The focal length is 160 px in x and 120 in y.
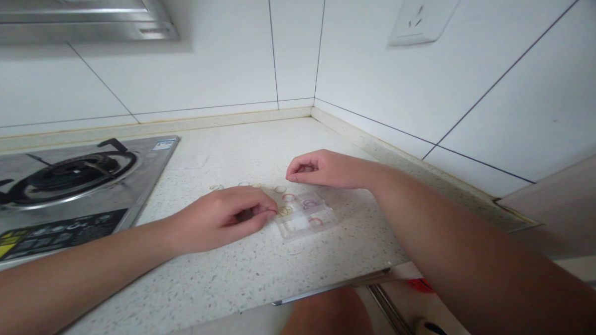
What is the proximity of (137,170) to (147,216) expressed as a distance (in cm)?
16.3

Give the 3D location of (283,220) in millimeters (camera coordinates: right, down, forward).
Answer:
(-20, 100, 217)

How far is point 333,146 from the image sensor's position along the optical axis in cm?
40.1

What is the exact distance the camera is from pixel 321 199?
253mm

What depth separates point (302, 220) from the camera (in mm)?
217

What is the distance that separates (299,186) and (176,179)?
0.246m

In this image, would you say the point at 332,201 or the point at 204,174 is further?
the point at 204,174

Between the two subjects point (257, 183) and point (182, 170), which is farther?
point (182, 170)

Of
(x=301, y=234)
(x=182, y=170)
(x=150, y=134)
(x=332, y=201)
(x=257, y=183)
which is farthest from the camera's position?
(x=150, y=134)

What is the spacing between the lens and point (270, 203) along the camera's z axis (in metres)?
0.189

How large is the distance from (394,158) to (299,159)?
0.194 meters

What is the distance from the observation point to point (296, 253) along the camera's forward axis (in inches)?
7.14

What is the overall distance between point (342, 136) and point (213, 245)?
416 mm

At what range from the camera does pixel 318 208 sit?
0.776 ft

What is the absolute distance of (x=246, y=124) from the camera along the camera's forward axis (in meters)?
0.534

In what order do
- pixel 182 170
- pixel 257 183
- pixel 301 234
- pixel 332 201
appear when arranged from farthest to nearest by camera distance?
1. pixel 182 170
2. pixel 257 183
3. pixel 332 201
4. pixel 301 234

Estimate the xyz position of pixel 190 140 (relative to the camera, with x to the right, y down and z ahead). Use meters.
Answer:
(-0.320, -0.107, 0.436)

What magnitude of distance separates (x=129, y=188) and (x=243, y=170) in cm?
21.1

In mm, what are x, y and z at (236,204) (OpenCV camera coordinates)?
(-66, 54, 161)

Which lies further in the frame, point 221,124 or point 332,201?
point 221,124

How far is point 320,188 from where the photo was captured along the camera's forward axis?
27.3cm

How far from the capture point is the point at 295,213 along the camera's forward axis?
0.228 m

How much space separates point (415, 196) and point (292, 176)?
0.146 meters
